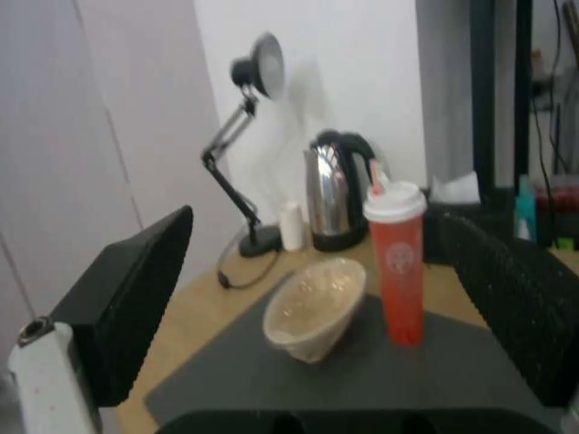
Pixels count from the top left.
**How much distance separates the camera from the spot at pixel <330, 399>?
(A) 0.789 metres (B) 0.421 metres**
(B) 0.421 metres

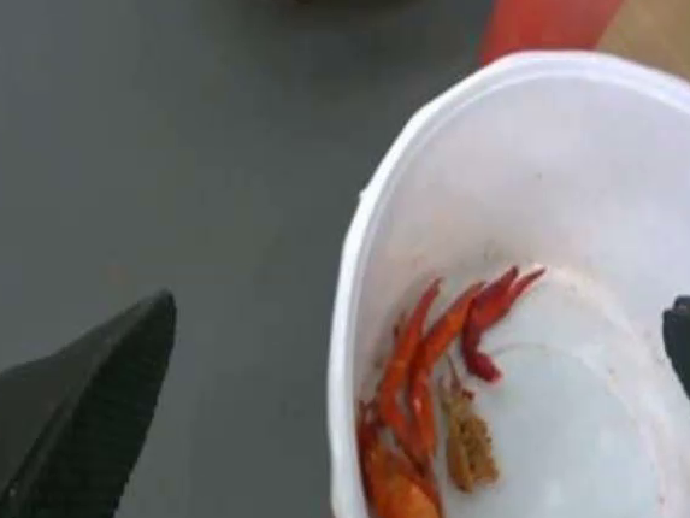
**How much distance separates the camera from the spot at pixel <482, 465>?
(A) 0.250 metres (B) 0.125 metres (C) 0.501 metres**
(A) 0.250 metres

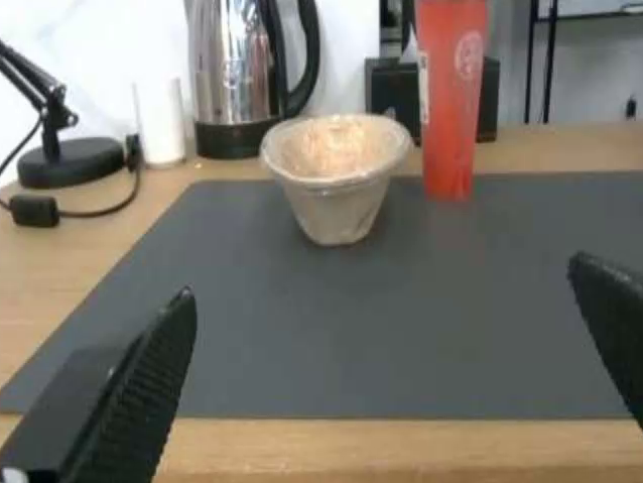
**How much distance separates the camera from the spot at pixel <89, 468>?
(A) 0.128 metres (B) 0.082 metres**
(B) 0.082 metres

